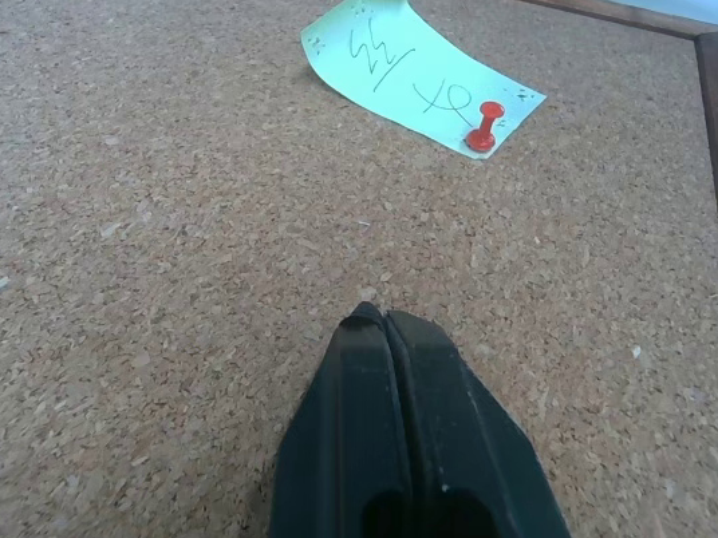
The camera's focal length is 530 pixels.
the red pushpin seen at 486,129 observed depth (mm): 156
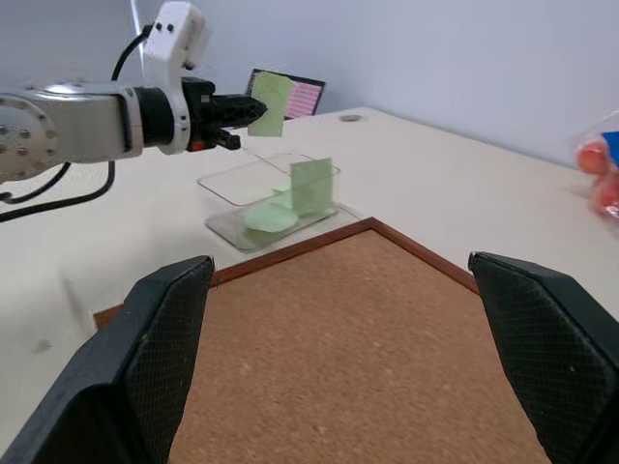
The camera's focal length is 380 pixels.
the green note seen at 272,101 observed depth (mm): 399
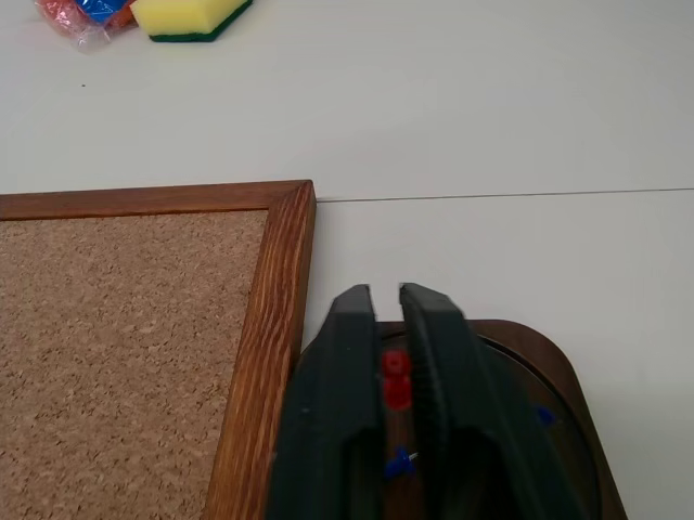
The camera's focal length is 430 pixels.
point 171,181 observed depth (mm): 234
